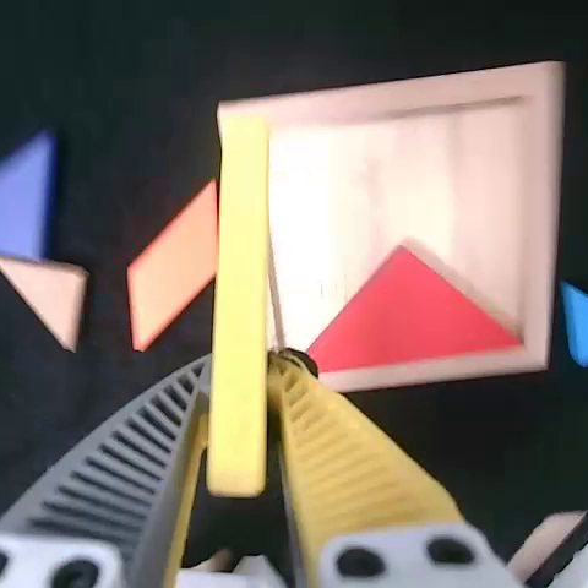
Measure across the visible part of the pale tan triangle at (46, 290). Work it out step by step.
Physical span ≈ 2.4 cm
Edge pixels: (29, 305), (78, 266)
Span in the image = √((78 − 29)² + (305 − 266)²) = 63 px
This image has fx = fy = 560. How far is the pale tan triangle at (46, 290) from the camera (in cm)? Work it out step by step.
Depth = focal length × physical span ÷ span in the image = 560 × 2.4 ÷ 63 = 21.3 cm
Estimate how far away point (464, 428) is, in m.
0.251
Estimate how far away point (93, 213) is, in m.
0.219
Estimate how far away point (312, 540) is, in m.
0.079
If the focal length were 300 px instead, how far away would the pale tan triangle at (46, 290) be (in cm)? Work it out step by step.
Depth = focal length × physical span ÷ span in the image = 300 × 2.4 ÷ 63 = 11.4 cm
